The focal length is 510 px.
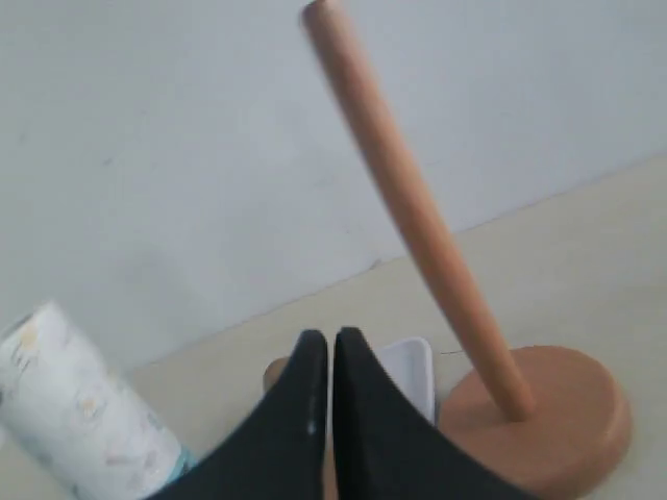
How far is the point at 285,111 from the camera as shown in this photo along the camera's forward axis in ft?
2.184

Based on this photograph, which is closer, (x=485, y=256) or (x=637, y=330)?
(x=637, y=330)

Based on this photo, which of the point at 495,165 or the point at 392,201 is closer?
the point at 392,201

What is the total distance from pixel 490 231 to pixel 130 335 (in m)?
0.641

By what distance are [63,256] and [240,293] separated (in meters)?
0.306

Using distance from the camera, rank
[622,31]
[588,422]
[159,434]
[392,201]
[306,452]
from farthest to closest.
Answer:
[622,31] → [159,434] → [588,422] → [392,201] → [306,452]

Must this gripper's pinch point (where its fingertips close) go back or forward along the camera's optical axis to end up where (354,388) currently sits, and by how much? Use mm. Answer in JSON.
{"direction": "back", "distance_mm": 31}

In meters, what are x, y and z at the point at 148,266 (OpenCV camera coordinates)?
(-0.296, 0.058, 0.833)

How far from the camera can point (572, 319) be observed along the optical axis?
445 millimetres

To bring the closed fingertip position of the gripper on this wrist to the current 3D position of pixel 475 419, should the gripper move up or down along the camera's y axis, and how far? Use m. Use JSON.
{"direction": "down", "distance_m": 0.107}

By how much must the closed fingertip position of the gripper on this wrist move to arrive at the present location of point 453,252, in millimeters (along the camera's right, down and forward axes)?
(73, -19, 187)

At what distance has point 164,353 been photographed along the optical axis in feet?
3.024

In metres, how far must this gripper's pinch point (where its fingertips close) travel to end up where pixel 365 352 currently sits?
0.022

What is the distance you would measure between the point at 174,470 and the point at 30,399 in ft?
0.432

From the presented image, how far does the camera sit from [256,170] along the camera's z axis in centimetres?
71.4

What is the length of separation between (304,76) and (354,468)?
2.021ft

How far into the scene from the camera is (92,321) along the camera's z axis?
36.09 inches

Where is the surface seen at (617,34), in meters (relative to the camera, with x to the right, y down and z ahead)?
(0.298, -0.204, 0.542)

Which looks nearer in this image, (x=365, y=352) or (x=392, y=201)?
(x=365, y=352)

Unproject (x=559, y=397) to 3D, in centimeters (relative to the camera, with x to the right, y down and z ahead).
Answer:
(15.5, 11.4, 35.4)

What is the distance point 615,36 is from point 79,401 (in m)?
0.609

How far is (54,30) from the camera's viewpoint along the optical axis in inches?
26.55

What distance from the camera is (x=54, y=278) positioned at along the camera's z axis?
885mm

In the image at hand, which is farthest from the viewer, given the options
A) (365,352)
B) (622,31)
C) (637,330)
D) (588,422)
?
(622,31)

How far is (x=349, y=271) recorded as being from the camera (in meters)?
0.767

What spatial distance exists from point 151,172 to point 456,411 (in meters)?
0.549

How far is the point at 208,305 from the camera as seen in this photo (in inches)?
33.38
